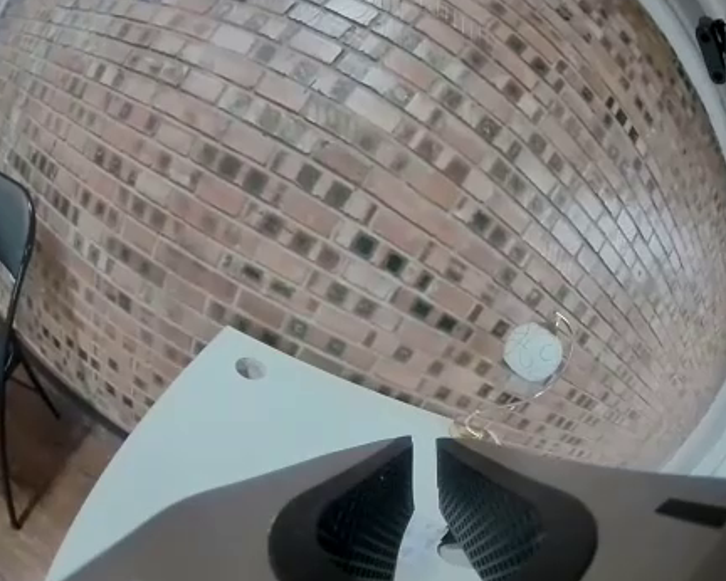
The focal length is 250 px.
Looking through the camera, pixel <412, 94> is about 0.451 m away.
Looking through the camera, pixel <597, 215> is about 0.499 m away.
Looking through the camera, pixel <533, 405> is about 0.675 m away.
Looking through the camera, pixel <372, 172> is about 0.500 m away.
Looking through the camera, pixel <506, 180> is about 0.491 m away.
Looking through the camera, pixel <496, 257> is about 0.542 m away.
